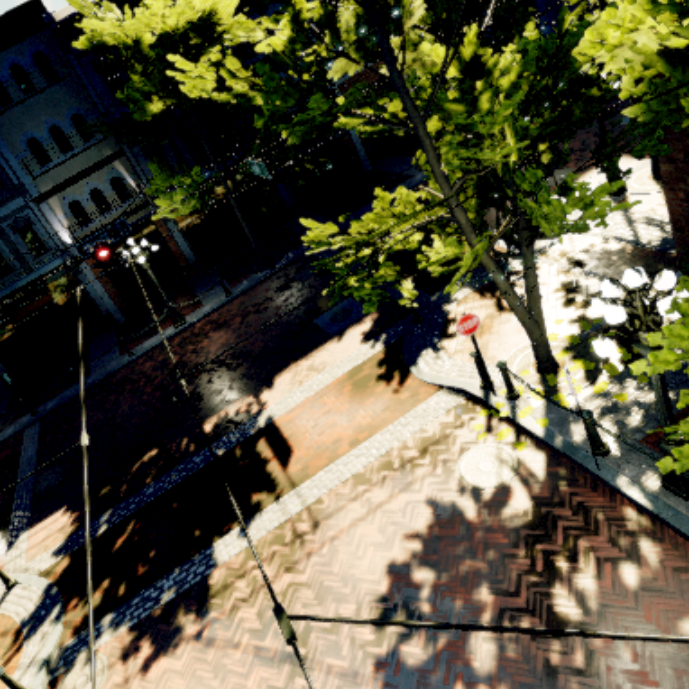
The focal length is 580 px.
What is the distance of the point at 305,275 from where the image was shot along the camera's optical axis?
67.2 ft

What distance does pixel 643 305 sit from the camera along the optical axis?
7393 millimetres

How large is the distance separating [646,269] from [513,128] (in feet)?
25.2

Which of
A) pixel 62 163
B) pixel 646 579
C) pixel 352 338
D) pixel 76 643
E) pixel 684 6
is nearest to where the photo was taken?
pixel 684 6

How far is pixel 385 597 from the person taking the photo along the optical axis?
9469 mm

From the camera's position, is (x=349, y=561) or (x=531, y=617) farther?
(x=349, y=561)

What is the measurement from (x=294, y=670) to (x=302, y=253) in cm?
1536

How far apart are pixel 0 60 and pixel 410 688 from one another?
23.0 meters

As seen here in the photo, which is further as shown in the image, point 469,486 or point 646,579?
point 469,486

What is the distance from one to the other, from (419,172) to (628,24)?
2057 cm

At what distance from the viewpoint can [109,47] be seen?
17267 mm

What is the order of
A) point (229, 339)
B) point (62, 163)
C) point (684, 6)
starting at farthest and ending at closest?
1. point (62, 163)
2. point (229, 339)
3. point (684, 6)

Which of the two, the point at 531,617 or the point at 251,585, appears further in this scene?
the point at 251,585

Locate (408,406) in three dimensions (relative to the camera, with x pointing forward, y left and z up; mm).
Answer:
(12800, -1280, -1286)

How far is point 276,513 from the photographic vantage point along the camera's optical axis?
38.5 ft

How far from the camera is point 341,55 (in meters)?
8.70

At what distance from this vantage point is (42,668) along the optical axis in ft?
34.7

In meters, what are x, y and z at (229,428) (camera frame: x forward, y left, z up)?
(14.73, 3.00, -2.12)

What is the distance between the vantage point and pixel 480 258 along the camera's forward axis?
32.0ft

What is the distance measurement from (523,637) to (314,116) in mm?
7338

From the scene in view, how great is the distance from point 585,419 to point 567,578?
235 cm

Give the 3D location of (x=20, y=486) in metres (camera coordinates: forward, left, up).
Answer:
(16.51, 9.77, -4.26)

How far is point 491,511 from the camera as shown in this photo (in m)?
10.0
